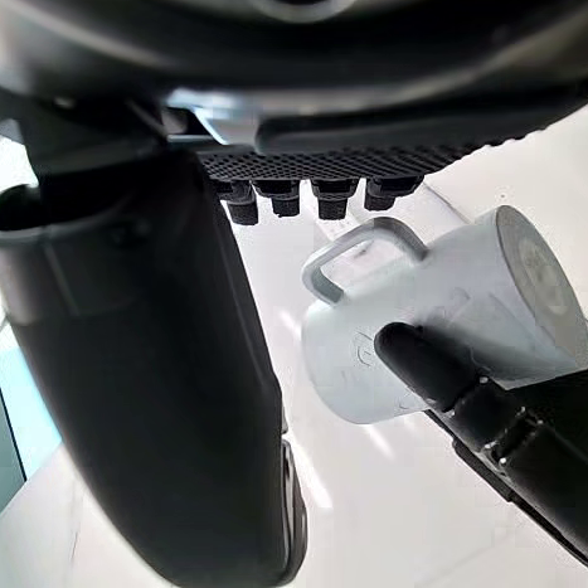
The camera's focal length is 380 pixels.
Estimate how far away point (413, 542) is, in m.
0.578
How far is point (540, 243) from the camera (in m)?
0.159
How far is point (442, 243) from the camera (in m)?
0.163
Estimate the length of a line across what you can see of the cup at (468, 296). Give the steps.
True span ≈ 12.4 cm
Edges: (302, 337), (563, 274)
Apparent span = √((563 − 302)² + (337 − 274)²) = 268 px
